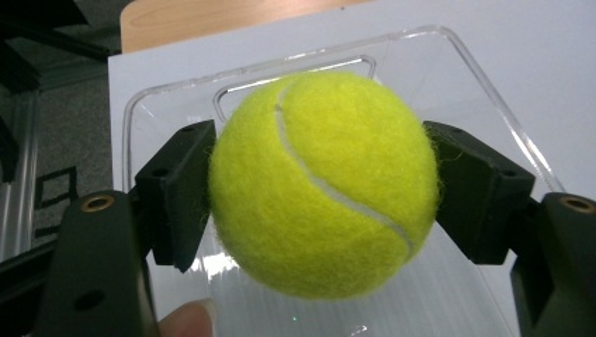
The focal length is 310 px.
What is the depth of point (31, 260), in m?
0.067
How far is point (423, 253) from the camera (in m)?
0.177
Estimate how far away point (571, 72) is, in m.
0.230
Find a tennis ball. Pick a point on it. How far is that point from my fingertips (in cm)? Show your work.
Where the fingertips would meet: pixel (311, 155), depth ≈ 10.8 cm
Tennis ball: pixel (324, 190), depth ≈ 7.4 cm
Ahead = object depth - fingertip depth = 7.4 - 10.8 = -3.4 cm
Right of the fingertips ≈ 0.2 cm
Down from the fingertips ≈ 1.0 cm
Straight-line distance = √(ahead² + right² + down²) = √((-3.4)² + 0.2² + 1.0²) = 3.5 cm
